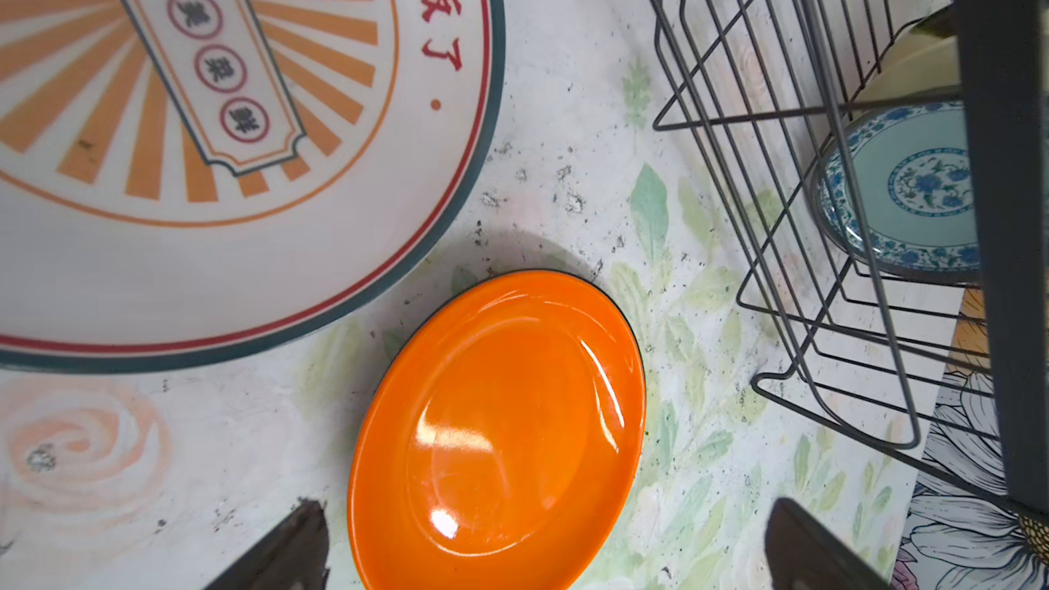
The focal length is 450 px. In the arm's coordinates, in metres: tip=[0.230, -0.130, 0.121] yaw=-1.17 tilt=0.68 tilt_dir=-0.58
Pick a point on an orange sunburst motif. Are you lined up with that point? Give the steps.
Orange sunburst motif: pixel (170, 97)
Where the gripper would land if it went straight down: (410, 397)
Gap right in the image ≈ -0.061 m
Gap up in the image ≈ 0.091 m
Image right, in the arm's axes = (cos(yaw), sin(yaw)) = (cos(-1.17), sin(-1.17)) = (0.390, -0.921)
Image up, in the arm's axes = (-sin(yaw), cos(yaw)) = (0.921, 0.390)
Move = gap right × image right + gap up × image up = -0.061 × (0.390, -0.921) + 0.091 × (0.921, 0.390) = (0.060, 0.092) m
Target = tip + move = (0.230, -0.130) + (0.060, 0.092) = (0.290, -0.038) m
Distance to move = √(0.060² + 0.092²) = 0.110 m
Lined up (within 0.02 m)? 0.110 ≥ 0.02, so no
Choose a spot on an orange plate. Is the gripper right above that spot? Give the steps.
Orange plate: pixel (498, 456)
Where the gripper would land if it went straight down: (410, 397)
Gap right in the image ≈ 0.043 m
Gap up in the image ≈ -0.040 m
Image right, in the arm's axes = (cos(yaw), sin(yaw)) = (cos(-1.17), sin(-1.17)) = (0.390, -0.921)
Image up, in the arm's axes = (-sin(yaw), cos(yaw)) = (0.921, 0.390)
Move = gap right × image right + gap up × image up = 0.043 × (0.390, -0.921) + (-0.040) × (0.921, 0.390) = (-0.020, -0.055) m
Target = tip + move = (0.230, -0.130) + (-0.020, -0.055) = (0.210, -0.185) m
Distance to move = √((-0.020)² + (-0.055)²) = 0.059 m
Lined up (within 0.02 m)? 0.059 ≥ 0.02, so no
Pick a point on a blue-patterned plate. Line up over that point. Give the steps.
Blue-patterned plate: pixel (920, 188)
Where the gripper would land if it went straight down: (410, 397)
Gap right in the image ≈ 0.342 m
Gap up in the image ≈ 0.082 m
Image right, in the arm's axes = (cos(yaw), sin(yaw)) = (cos(-1.17), sin(-1.17)) = (0.390, -0.921)
Image up, in the arm's axes = (-sin(yaw), cos(yaw)) = (0.921, 0.390)
Move = gap right × image right + gap up × image up = 0.342 × (0.390, -0.921) + 0.082 × (0.921, 0.390) = (0.209, -0.283) m
Target = tip + move = (0.230, -0.130) + (0.209, -0.283) = (0.439, -0.413) m
Distance to move = √(0.209² + (-0.283)²) = 0.352 m
Lined up before the move (within 0.02 m)? 0.352 ≥ 0.02, so no
